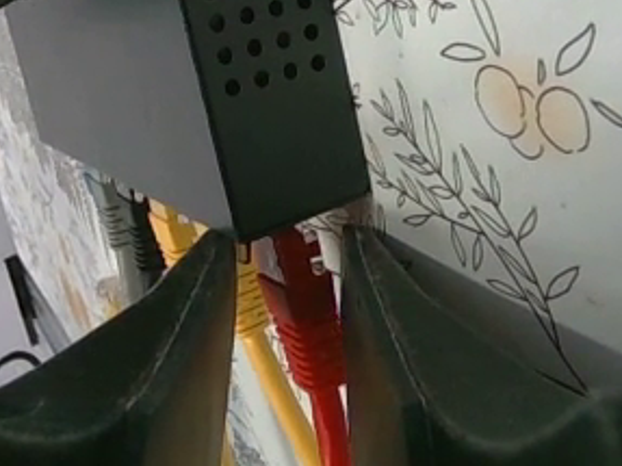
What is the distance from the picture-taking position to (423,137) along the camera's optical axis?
0.123m

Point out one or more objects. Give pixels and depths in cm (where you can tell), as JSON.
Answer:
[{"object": "end switch port", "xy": [282, 224], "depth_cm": 13.5}, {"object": "thin yellow cable", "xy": [248, 302]}, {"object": "small red plug", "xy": [308, 313], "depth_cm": 14.8}]

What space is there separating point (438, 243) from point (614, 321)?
0.110 ft

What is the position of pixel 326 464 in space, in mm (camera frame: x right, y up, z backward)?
(3, -42, -160)

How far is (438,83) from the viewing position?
115 millimetres

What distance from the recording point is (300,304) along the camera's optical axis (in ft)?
0.484

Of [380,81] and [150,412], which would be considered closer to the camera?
[150,412]

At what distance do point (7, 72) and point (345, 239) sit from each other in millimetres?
386

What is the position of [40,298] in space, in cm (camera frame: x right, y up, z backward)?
(-22.6, -5.3, -71.5)

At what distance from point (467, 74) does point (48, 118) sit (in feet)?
0.539

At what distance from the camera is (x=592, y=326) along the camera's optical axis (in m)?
0.106

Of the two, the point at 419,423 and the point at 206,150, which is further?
the point at 206,150

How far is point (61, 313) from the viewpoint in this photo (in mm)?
599

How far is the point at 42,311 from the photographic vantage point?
28.69 inches

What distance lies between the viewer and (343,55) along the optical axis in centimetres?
13.4

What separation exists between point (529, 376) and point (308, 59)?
66 millimetres

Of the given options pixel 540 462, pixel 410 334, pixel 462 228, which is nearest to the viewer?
pixel 540 462

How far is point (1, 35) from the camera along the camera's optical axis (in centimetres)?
44.8
